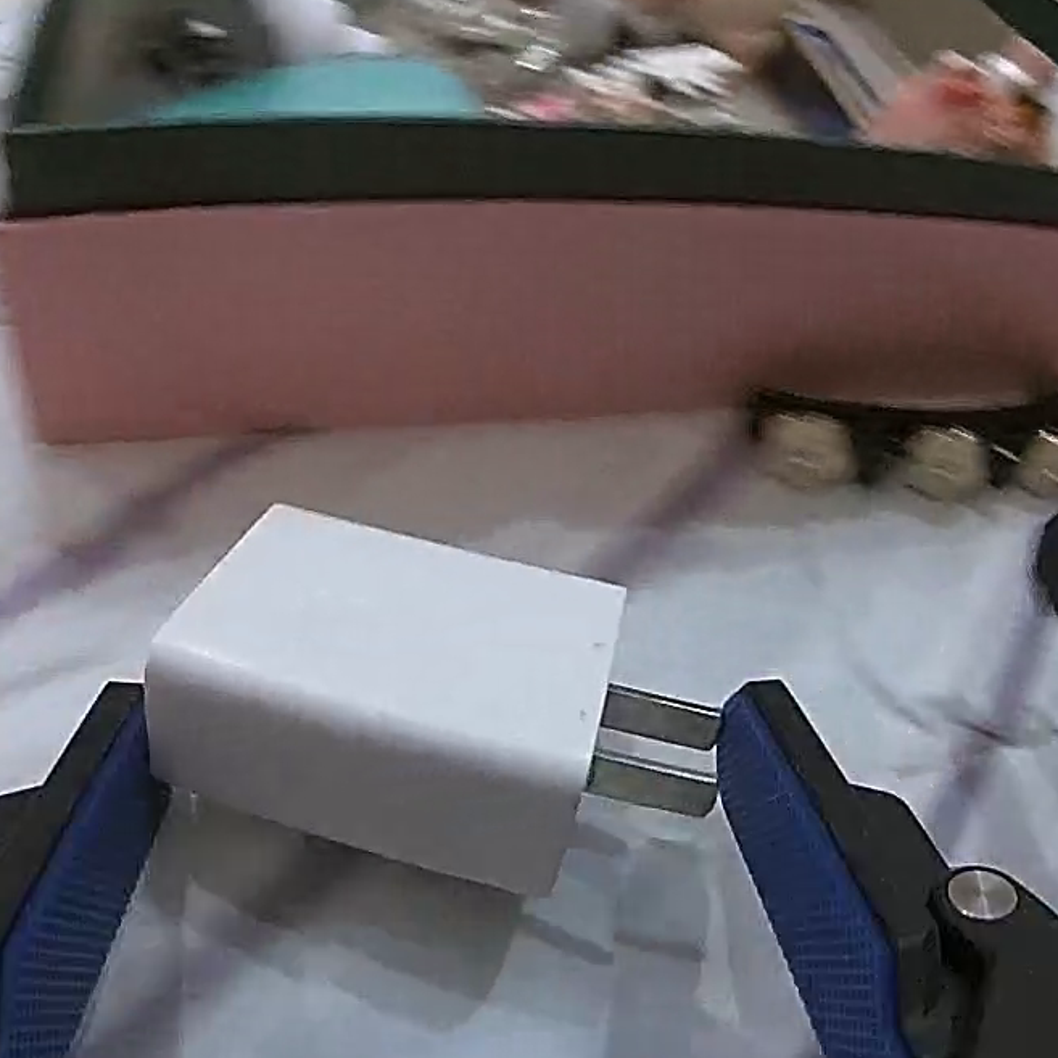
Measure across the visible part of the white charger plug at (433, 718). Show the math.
Actual size ≈ 3.7 cm
Edge pixels: (400, 858), (473, 553)
Size in pixels = sqrt((473 - 400)^2 + (858 - 553)^2) = 314 px
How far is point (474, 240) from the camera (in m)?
0.145
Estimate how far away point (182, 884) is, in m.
0.114
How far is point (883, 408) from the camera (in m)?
0.180
